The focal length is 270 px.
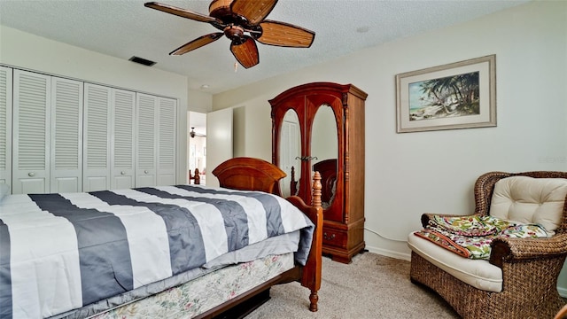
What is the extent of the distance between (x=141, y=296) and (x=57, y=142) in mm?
2969

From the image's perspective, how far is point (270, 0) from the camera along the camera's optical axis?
1.49m

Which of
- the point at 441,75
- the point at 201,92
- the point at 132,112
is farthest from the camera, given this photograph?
the point at 201,92

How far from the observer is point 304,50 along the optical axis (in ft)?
10.5

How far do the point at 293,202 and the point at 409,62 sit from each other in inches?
81.0

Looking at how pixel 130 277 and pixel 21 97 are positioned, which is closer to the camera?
pixel 130 277

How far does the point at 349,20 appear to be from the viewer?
2508 mm

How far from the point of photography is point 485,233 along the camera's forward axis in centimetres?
190

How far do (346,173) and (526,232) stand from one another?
1.45 metres

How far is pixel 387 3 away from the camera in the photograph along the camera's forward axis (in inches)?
87.9

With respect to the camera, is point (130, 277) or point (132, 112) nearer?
point (130, 277)

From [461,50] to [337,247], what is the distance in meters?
2.28

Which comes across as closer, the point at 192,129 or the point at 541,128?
the point at 541,128

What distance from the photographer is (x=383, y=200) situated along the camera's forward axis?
9.89 ft

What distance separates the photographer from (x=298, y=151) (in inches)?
125

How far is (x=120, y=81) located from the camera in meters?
3.54

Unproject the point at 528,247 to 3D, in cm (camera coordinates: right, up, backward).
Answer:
(135, -49, -147)

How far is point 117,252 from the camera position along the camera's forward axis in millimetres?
1008

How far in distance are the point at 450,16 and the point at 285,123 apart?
6.37 ft

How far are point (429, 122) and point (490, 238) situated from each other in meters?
1.29

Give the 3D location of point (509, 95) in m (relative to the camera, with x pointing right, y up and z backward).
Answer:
(1.96, 0.56, -2.31)

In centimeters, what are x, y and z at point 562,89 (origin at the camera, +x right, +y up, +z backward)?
(219, 55, -210)

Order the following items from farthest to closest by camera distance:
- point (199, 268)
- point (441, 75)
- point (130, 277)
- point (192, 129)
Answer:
1. point (192, 129)
2. point (441, 75)
3. point (199, 268)
4. point (130, 277)
